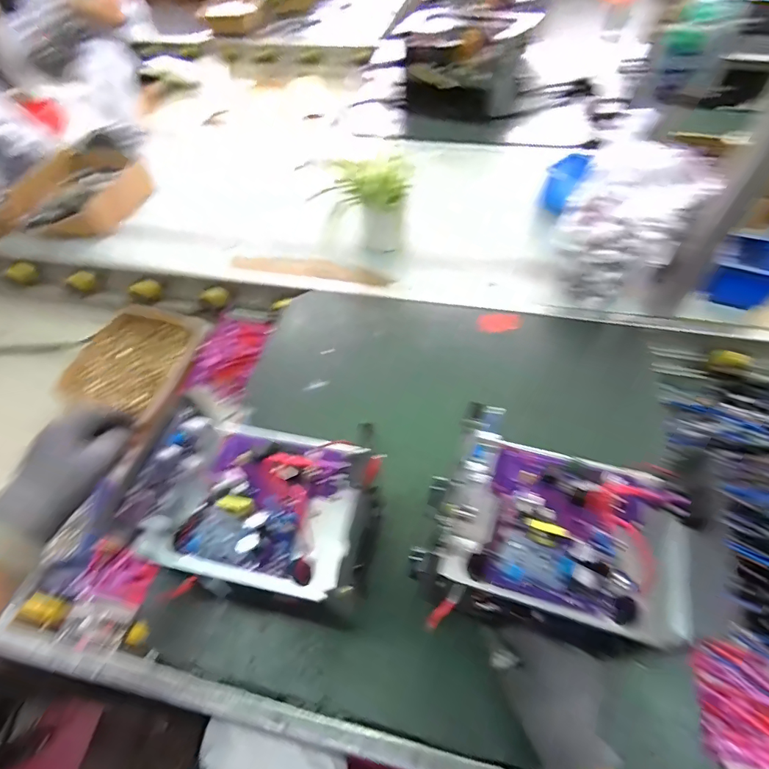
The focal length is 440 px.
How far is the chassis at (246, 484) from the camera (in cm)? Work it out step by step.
Opposite edges: (138, 468), (376, 547)
Actual size ≈ 23.1 cm
Apparent size = √((376 - 138)² + (547 - 468)²) = 251 px
Depth = focal length × actual size / apparent size = 440 × 23.1 / 251 = 40.5 cm
